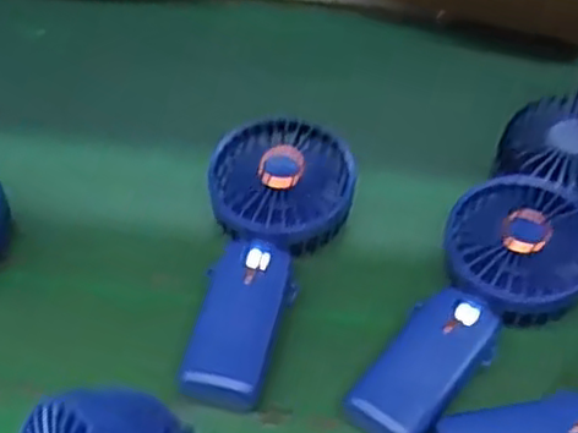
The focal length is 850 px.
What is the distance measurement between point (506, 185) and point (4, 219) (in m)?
0.30

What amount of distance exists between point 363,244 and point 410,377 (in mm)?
113

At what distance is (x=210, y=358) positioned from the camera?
1.485ft

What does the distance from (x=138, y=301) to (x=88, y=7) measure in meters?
0.29

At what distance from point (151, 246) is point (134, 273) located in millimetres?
21

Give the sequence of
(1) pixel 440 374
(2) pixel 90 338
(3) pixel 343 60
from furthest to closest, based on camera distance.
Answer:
(3) pixel 343 60 → (2) pixel 90 338 → (1) pixel 440 374

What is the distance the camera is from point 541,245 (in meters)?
0.47

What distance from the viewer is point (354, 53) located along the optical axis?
2.156 ft

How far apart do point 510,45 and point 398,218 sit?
0.19 metres

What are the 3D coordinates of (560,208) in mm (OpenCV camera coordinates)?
(161, -5, 494)

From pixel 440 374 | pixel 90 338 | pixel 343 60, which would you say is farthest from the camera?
pixel 343 60

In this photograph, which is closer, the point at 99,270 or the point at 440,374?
the point at 440,374

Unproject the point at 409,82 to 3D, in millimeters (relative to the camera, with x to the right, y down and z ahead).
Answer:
(91, -101, 631)

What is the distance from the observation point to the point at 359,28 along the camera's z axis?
668 mm

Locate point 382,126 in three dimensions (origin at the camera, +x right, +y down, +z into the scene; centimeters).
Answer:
(6.8, -6.6, 61.5)

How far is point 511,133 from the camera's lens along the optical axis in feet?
1.81

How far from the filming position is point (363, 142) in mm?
606

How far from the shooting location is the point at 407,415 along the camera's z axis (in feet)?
1.42

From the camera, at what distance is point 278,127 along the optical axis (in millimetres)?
533

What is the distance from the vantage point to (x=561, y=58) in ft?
2.08

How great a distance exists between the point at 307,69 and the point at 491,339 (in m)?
0.29

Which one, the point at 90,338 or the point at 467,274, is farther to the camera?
the point at 90,338

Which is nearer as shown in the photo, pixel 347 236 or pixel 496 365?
pixel 496 365
